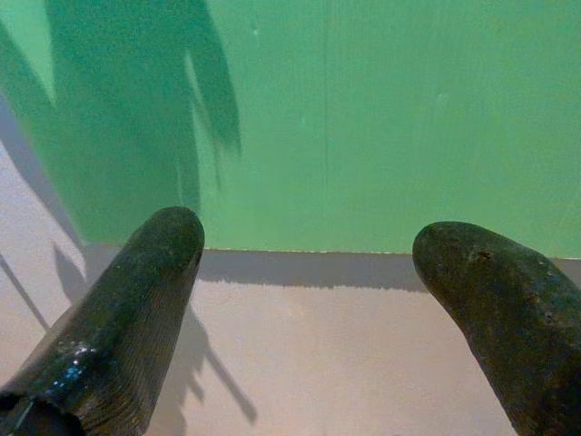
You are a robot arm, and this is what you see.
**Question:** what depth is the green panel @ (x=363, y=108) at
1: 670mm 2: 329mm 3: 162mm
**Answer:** 3

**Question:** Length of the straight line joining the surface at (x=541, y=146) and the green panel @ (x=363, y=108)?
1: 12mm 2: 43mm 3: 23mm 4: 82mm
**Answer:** 4

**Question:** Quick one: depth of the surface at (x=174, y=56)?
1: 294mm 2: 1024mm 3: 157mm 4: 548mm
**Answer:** 3

